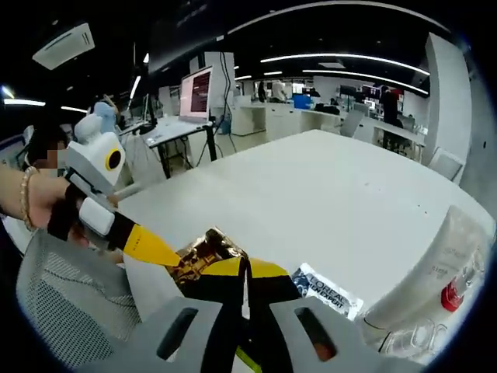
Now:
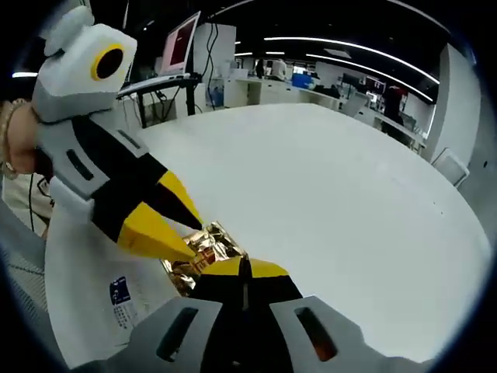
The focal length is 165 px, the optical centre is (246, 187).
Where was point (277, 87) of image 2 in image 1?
[280, 110]
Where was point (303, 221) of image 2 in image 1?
[311, 233]
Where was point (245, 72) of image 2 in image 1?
[248, 99]
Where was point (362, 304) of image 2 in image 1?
[348, 274]
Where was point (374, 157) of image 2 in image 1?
[365, 178]
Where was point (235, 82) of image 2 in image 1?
[240, 109]
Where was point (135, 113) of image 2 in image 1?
[152, 148]
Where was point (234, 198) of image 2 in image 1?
[271, 225]
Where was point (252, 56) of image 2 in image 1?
[251, 78]
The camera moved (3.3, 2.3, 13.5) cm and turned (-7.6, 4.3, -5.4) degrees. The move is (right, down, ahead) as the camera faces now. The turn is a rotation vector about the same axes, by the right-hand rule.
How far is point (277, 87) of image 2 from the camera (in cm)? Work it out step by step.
Match in image 1: (280, 110)
Lens distortion: too large to triangulate
Depth by eye ≈ 226.0 cm
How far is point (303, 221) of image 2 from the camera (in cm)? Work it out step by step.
Match in image 1: (311, 233)
Lens distortion: too large to triangulate
Depth by eye ≈ 16.1 cm
